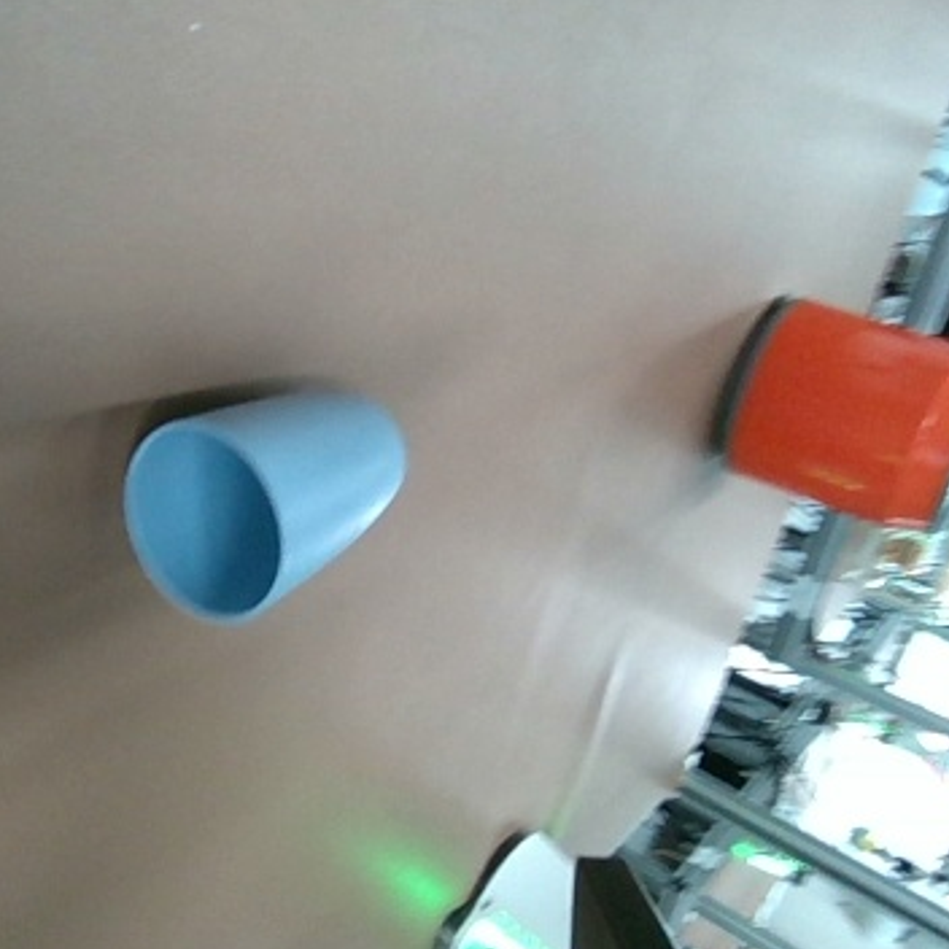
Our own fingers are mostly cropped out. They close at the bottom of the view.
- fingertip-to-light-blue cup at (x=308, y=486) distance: 234 millimeters
